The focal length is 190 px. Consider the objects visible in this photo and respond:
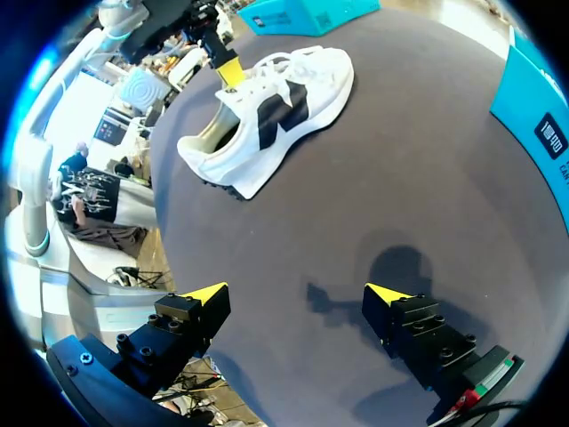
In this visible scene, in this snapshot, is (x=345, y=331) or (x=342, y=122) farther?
(x=342, y=122)

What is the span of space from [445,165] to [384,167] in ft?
0.267

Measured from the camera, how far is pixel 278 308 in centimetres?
22.2

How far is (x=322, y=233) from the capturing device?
0.710 ft

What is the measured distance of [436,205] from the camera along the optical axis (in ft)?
0.540

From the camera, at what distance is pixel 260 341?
22.4 centimetres

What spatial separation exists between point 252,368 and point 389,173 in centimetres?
33.9

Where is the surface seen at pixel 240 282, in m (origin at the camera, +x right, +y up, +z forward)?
(-0.083, -0.093, 0.254)

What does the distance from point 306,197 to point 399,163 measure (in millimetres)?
124

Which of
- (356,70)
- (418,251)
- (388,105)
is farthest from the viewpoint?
(356,70)

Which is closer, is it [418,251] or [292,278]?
[418,251]

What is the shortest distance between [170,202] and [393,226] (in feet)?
1.539

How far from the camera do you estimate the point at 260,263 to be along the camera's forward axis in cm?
24.5

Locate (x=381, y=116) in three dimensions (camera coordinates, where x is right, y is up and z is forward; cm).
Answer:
(11.4, 13.9, 20.7)

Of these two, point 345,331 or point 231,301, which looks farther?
point 231,301

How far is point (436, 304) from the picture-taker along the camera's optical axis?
63 mm

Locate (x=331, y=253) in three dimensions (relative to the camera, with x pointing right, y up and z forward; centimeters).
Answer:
(3.9, -3.9, 20.8)

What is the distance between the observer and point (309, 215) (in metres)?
0.227

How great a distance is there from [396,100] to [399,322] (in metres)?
0.272

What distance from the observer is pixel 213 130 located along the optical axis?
0.715 feet

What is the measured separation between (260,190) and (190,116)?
437mm

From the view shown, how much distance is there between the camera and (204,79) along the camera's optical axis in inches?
19.60

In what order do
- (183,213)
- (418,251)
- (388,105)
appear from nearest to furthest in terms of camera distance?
(418,251) < (388,105) < (183,213)
